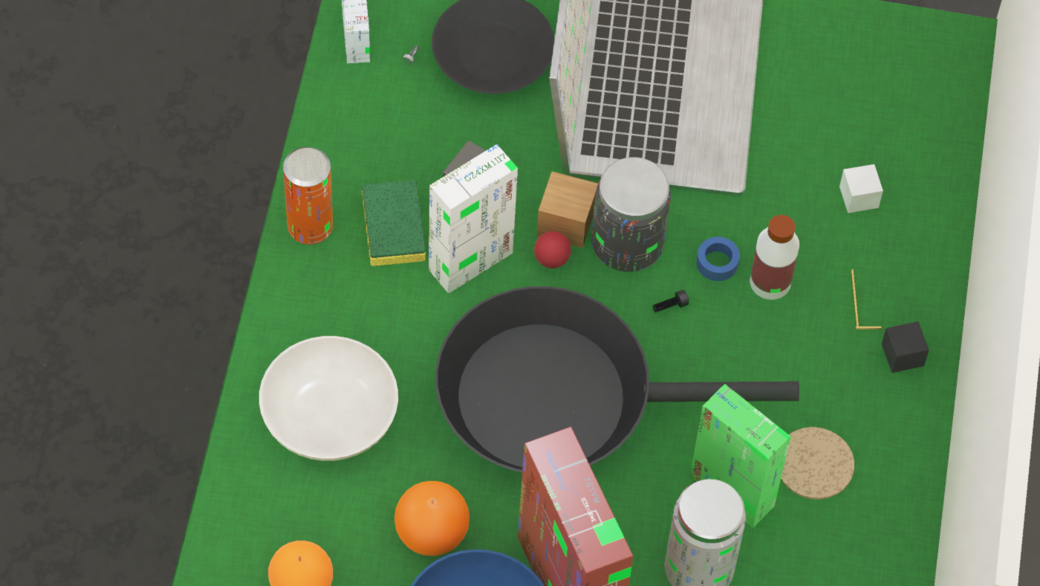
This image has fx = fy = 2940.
Estimate the distance between the camera and point <896, 355>. (in metres) Answer in a sentence.
The camera is separated from point <896, 355> by 3.33 m.
What's the distance from my viewpoint to the plate at pixel <492, 44> (metres)? Answer in a sentence.
The estimated depth of the plate at pixel <492, 44> from the camera is 3.57 m.
What's the camera's distance to the box at pixel <356, 30> (metres)? Answer in a sentence.
Judging by eye, the box at pixel <356, 30> is 3.49 m from the camera.
Are the camera and the bottle at pixel <775, 259> separated by more than 1.5 m? Return a boolean.
True
distance camera the hex key at pixel <856, 306>
(in metres) Answer in a sentence.
In this image, the depth of the hex key at pixel <856, 306> is roughly 3.40 m.
Let me check the distance from the box at pixel <356, 30> to the hex key at pixel <856, 306>. (in metres) Answer in a sentence.
The estimated distance from the hex key at pixel <856, 306> to the box at pixel <356, 30> is 0.67 m.
